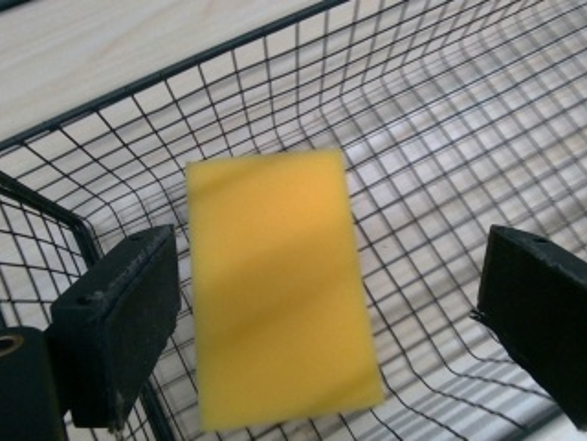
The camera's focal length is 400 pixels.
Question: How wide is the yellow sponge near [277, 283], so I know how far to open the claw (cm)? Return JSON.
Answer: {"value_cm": 6.5}

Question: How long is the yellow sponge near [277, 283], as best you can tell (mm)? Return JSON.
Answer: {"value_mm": 102}

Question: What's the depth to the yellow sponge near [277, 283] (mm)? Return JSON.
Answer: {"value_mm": 154}

